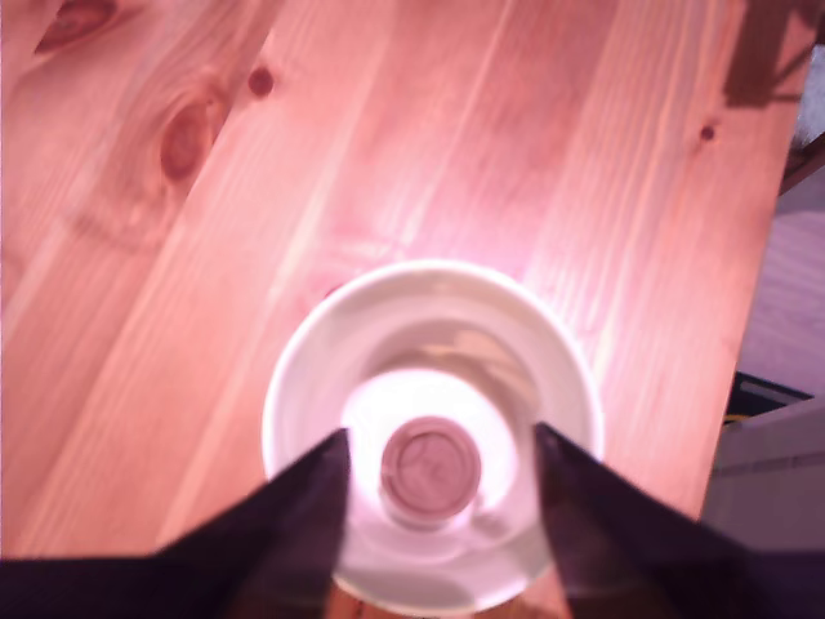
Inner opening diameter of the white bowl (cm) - 8 centimetres
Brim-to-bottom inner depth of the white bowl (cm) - 8 centimetres
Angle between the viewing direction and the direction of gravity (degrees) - 13 degrees
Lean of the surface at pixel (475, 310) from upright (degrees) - 10 degrees
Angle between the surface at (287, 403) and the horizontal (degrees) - 85 degrees
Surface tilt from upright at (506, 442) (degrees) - 89 degrees
